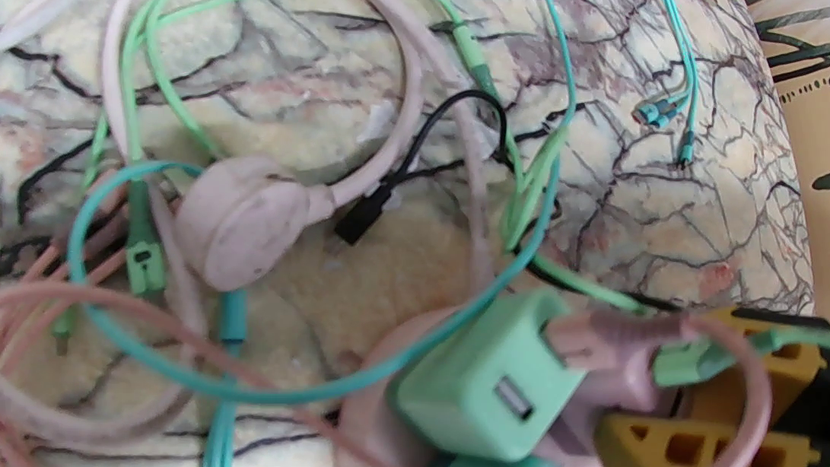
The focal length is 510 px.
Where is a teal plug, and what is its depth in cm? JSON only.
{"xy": [484, 394], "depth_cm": 11.2}
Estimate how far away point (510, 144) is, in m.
0.218
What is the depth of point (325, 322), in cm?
17.0
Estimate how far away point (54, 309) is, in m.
0.112
